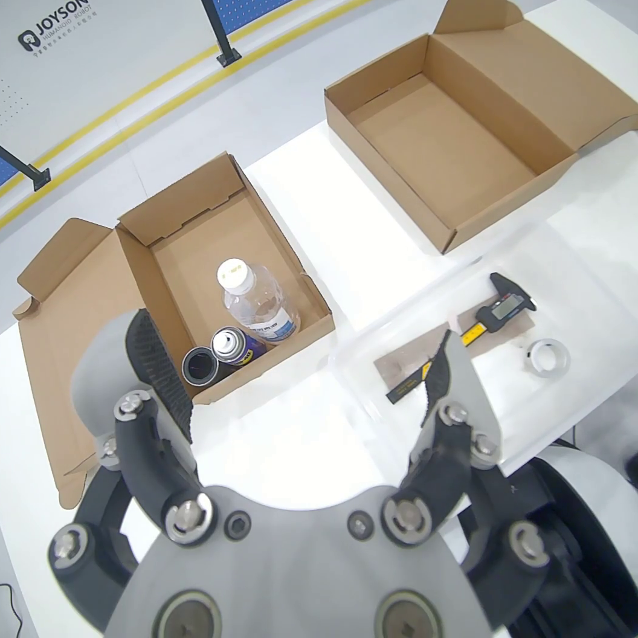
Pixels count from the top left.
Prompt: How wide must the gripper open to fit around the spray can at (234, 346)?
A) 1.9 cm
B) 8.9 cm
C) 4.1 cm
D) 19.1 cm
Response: C

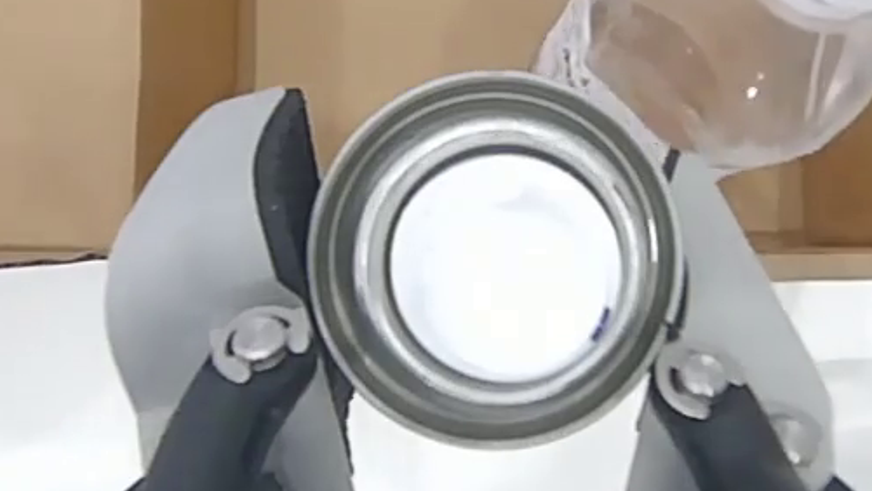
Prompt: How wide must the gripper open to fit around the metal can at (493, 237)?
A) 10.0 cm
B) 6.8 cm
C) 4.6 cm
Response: C

